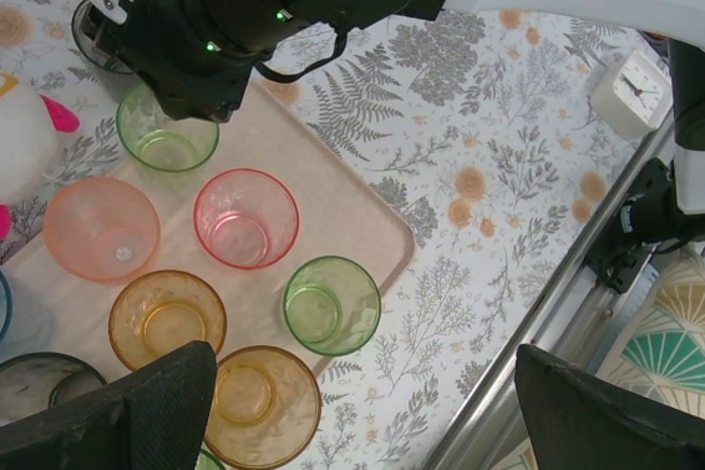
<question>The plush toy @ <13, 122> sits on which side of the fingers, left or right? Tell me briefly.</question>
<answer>Horizontally, the plush toy @ <13, 122> is offset from the gripper to the left.</answer>
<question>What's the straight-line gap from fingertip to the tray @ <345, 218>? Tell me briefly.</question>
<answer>The straight-line distance between the gripper tips and the tray @ <345, 218> is 0.375 m.</answer>
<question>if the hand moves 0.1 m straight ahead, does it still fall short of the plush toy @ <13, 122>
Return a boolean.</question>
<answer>true</answer>
